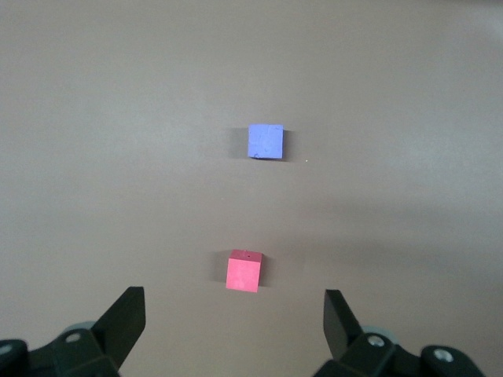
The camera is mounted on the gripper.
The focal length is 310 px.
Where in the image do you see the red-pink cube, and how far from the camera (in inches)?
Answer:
(244,271), 22.4 in
